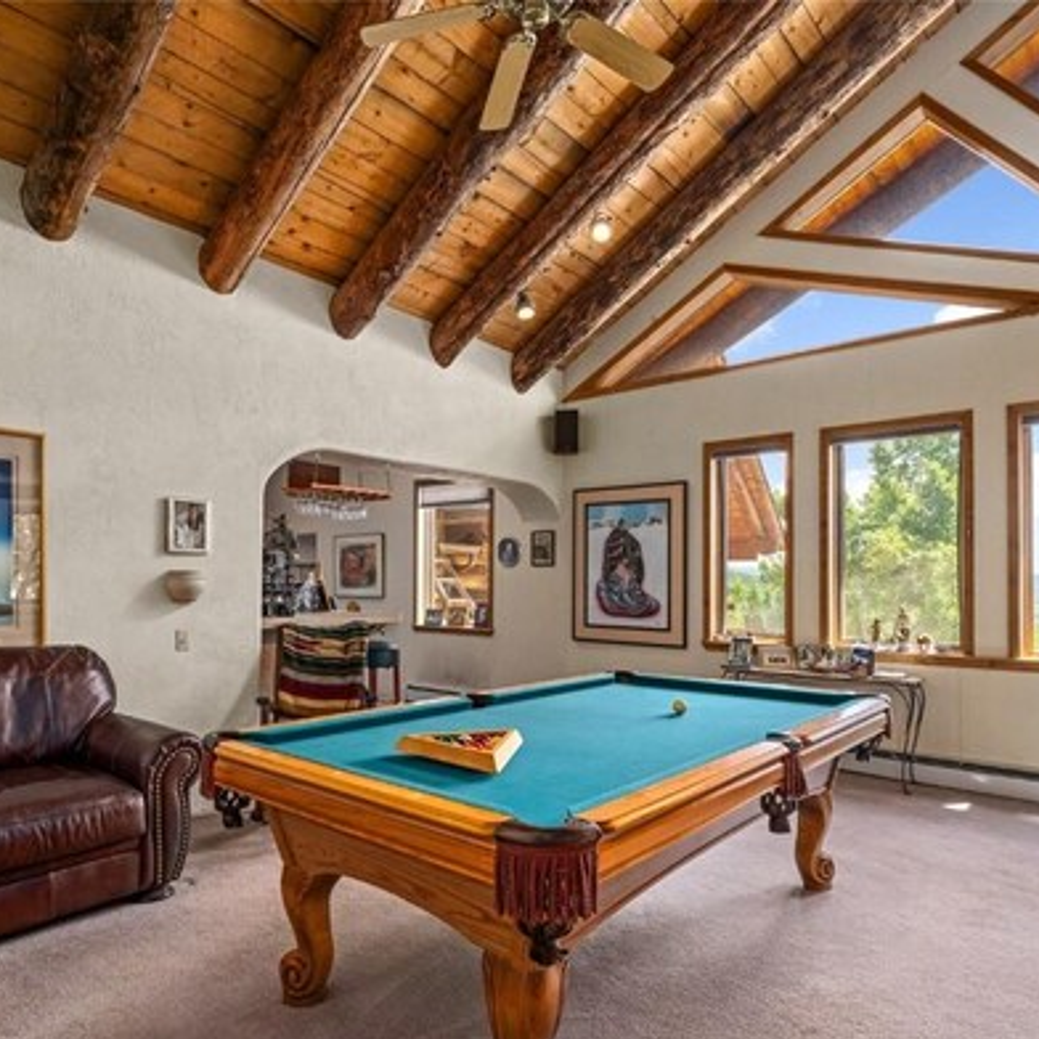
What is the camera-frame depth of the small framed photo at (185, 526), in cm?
434.4
